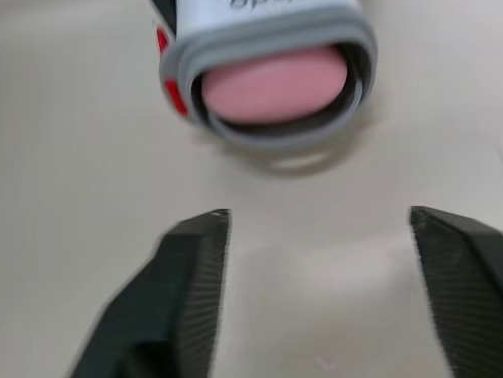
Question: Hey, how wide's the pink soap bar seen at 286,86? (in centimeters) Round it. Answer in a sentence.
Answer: The width across the pink soap bar seen at 286,86 works out to 2 centimeters.

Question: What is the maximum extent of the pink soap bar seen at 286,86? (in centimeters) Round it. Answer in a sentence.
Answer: The physical length of the pink soap bar seen at 286,86 comes to roughly 5 centimeters.

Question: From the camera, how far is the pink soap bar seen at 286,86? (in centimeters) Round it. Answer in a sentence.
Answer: The pink soap bar seen at 286,86 sits 12 centimeters from the camera.

